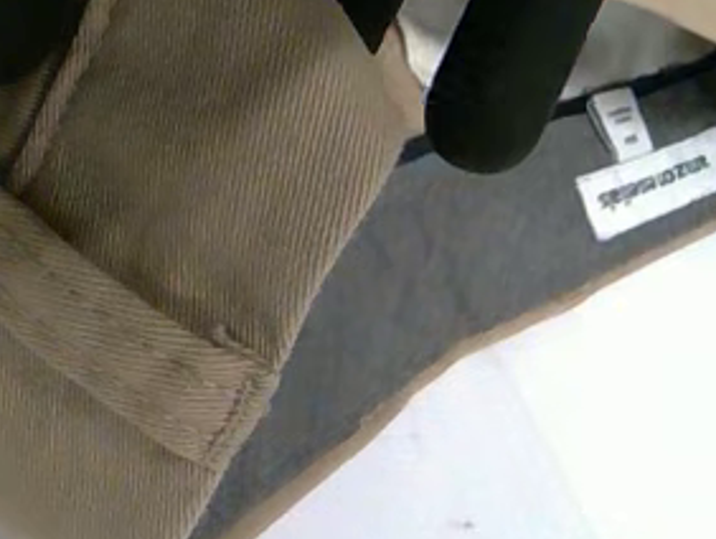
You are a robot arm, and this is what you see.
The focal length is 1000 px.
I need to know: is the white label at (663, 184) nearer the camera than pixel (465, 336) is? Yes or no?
No
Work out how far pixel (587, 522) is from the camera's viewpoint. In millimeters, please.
About 236 millimeters
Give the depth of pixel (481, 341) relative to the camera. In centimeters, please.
About 23.2 centimeters
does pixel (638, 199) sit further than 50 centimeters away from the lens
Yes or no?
No
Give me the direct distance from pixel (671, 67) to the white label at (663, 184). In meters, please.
About 0.045 meters
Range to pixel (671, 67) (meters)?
About 0.321 meters
